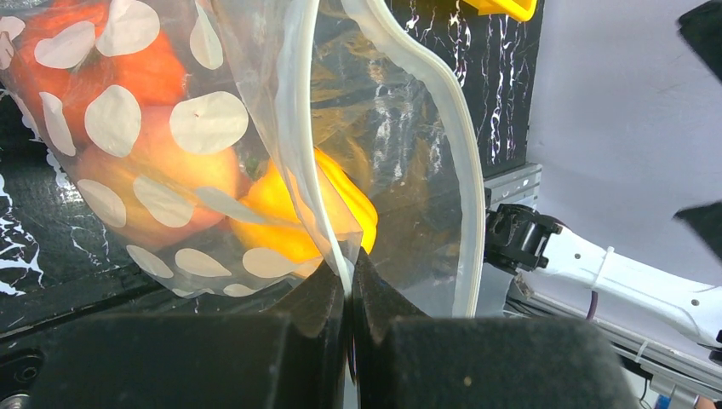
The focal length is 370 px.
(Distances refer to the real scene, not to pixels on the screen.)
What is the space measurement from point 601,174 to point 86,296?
0.772 m

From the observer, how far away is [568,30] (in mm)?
644

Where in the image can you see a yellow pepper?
(290,213)

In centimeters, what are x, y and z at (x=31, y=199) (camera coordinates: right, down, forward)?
(-21.6, -0.6, 24.2)

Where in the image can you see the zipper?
(449,128)

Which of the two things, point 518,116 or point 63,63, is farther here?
point 518,116

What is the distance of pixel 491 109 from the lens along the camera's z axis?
58.3cm

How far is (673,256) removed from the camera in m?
0.613

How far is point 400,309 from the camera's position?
82mm

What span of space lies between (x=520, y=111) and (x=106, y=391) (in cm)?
71.5

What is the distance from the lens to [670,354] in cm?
62.3

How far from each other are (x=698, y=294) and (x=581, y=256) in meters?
0.117

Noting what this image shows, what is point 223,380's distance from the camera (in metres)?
0.030

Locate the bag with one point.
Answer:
(400, 128)

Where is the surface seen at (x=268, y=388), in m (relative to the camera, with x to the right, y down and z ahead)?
(-0.008, 0.016, 0.032)

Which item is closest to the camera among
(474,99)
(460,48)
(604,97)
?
(460,48)

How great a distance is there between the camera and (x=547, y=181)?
29.18 inches

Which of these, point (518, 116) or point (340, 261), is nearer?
point (340, 261)

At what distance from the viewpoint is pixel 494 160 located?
0.629 m

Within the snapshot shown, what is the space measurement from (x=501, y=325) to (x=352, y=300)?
0.228 ft

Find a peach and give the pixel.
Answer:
(162, 170)
